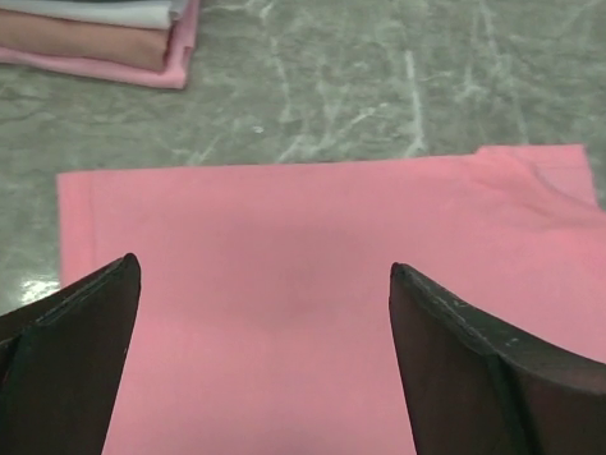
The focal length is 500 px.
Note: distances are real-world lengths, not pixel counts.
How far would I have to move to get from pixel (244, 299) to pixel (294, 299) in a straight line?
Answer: 3.8 cm
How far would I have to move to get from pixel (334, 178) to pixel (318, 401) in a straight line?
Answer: 17.5 cm
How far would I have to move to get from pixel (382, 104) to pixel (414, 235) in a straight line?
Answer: 12.4 cm
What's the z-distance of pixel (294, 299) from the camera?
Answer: 38.2 cm
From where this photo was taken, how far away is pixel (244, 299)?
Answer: 37.3 cm
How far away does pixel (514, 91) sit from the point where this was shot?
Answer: 49.3 cm
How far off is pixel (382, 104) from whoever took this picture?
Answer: 45.2 cm
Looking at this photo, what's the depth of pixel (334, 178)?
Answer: 41.7 cm
